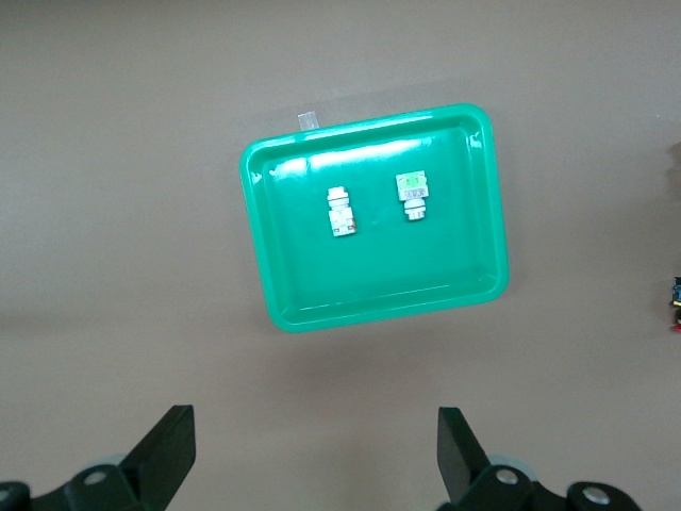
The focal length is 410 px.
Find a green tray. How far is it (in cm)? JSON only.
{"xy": [396, 268], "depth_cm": 58.4}
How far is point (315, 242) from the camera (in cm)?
58.0
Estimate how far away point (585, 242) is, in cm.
57.6
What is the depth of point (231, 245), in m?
0.583
